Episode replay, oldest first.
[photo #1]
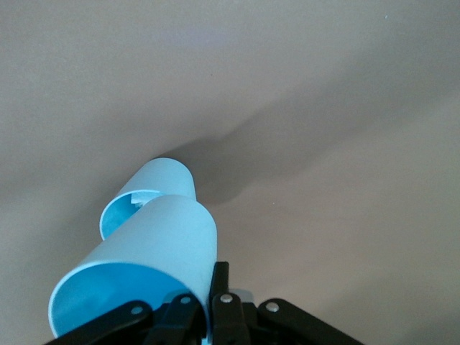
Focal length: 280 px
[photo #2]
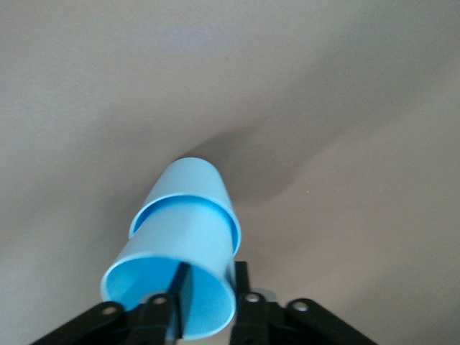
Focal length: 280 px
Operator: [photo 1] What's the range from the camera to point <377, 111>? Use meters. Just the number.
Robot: 0.260
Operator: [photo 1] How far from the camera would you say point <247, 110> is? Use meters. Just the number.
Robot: 0.253
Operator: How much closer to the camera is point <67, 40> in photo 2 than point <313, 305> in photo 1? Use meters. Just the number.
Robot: 0.169
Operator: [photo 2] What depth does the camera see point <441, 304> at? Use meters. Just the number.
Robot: 0.354
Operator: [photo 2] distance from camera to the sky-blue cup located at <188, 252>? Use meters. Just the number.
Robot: 0.128
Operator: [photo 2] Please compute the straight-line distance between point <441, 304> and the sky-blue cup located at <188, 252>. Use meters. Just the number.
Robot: 0.390
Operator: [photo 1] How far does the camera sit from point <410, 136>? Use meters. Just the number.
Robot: 0.273
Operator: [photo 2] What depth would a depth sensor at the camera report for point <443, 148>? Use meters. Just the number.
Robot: 0.264
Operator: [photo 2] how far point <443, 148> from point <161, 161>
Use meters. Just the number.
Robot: 0.265
